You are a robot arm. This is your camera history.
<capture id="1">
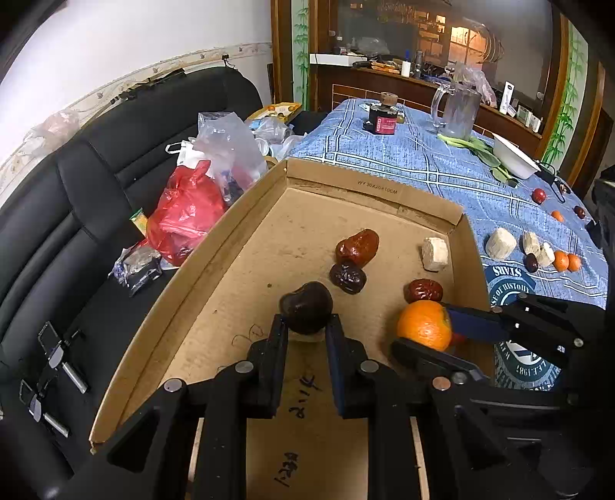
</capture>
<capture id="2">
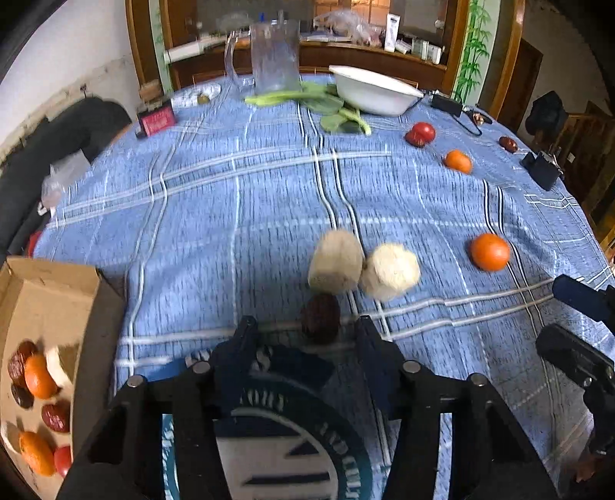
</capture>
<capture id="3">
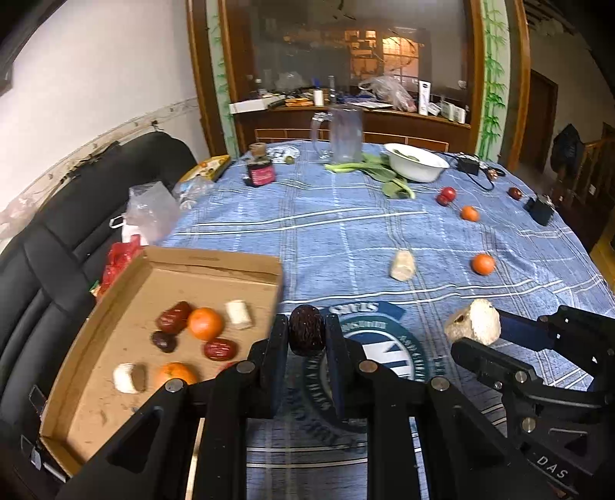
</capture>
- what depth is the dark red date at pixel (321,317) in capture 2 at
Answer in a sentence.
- The depth is 0.116 metres.
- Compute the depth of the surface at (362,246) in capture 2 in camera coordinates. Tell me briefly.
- Maybe 0.157 metres.
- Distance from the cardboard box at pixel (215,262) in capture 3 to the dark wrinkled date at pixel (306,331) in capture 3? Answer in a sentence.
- I'd say 0.193 metres.
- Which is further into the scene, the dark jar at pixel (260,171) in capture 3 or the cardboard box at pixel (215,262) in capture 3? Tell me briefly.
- The dark jar.
